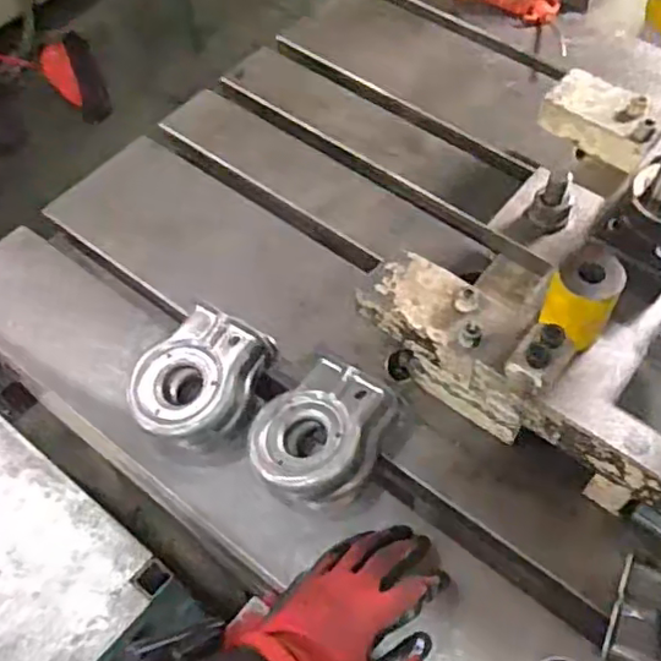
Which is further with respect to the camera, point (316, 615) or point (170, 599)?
point (170, 599)

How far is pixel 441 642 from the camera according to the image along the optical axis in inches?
21.08

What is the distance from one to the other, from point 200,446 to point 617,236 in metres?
0.404

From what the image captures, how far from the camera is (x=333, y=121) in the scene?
85.2 cm

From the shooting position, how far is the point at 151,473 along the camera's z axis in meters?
0.633

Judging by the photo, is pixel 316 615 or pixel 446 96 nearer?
pixel 316 615

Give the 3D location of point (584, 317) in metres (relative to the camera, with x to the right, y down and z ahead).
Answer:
(0.185, -0.009, 0.497)

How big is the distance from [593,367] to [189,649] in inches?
14.10

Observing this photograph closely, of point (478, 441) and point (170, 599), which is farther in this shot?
point (170, 599)

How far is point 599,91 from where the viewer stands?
721mm

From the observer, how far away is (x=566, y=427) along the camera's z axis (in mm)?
524

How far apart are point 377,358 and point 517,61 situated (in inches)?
18.84

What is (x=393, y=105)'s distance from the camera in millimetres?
877

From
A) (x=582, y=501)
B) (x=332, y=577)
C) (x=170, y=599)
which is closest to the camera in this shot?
(x=332, y=577)

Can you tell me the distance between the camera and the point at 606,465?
20.59 inches

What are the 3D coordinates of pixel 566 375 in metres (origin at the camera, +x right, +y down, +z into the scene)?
(0.184, 0.035, 0.531)

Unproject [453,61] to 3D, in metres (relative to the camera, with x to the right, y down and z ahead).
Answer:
(0.162, -0.348, 0.917)

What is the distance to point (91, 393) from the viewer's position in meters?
0.666

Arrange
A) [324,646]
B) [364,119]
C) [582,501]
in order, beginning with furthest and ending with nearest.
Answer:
[364,119]
[582,501]
[324,646]

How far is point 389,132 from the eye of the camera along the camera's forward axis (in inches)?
32.85

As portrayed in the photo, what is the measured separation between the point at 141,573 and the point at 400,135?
652 mm

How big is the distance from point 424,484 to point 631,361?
20.4cm

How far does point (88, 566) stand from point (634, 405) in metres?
0.750
